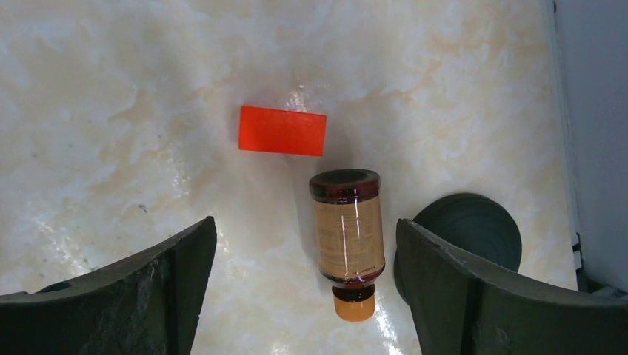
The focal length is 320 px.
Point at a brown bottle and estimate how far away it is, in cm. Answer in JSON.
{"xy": [343, 188], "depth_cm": 18.7}
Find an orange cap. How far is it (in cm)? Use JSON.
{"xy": [352, 310], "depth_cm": 21.4}
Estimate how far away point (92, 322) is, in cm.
6.3
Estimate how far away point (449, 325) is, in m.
0.092
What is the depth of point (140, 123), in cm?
19.2
